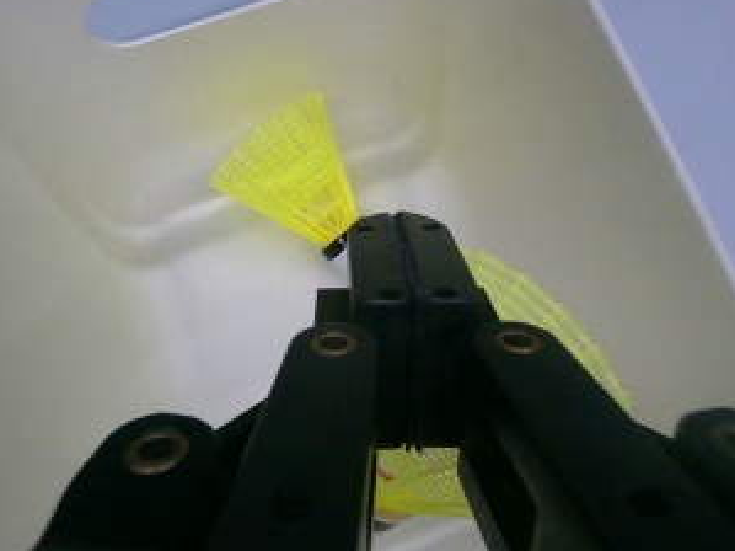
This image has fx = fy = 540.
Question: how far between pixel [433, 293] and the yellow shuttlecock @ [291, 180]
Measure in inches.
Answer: 5.9 inches.

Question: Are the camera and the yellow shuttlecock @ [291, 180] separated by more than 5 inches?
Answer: Yes.

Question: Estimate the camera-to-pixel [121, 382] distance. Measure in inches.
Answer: 9.8 inches.

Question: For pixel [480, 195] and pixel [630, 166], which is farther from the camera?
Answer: Pixel [480, 195].

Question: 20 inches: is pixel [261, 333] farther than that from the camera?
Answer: No.

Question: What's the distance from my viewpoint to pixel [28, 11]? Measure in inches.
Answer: 6.5 inches.

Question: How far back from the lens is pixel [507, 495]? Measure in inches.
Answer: 2.9 inches.

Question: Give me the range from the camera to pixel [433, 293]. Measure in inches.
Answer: 3.6 inches.

